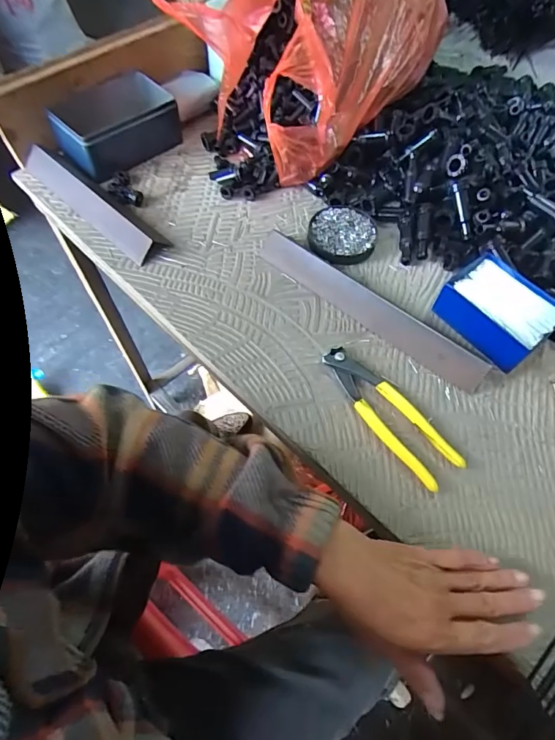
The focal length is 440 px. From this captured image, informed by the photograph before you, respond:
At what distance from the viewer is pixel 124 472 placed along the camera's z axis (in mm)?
327

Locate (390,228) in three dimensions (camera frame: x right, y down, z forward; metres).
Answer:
(0.147, -0.184, 0.567)

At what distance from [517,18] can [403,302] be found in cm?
66.8

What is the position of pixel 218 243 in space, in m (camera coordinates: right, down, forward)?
(-0.073, -0.157, 0.542)

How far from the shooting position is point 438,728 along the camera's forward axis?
0.906 m

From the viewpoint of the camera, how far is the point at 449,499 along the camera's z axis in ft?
1.277

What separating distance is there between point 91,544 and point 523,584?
363 millimetres

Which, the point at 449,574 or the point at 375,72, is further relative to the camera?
the point at 375,72

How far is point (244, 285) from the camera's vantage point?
50.8 cm

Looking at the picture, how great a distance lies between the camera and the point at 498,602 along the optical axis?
1.064ft

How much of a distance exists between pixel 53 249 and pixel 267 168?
4.506 ft

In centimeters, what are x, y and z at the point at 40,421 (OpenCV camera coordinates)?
(-16.2, 3.5, 29.9)

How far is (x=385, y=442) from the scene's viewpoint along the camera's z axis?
16.19 inches

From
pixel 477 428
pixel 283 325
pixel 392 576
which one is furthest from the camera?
pixel 283 325

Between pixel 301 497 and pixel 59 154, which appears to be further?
pixel 59 154

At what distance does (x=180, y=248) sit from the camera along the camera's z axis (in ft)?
1.747

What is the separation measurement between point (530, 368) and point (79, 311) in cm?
149.0

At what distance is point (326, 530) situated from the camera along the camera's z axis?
1.017 feet

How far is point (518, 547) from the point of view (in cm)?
37.2

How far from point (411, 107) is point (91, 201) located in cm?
44.5

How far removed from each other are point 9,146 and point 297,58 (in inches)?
15.19

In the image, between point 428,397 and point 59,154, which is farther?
point 59,154

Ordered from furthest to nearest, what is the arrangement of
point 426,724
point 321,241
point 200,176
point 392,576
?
point 426,724, point 200,176, point 321,241, point 392,576
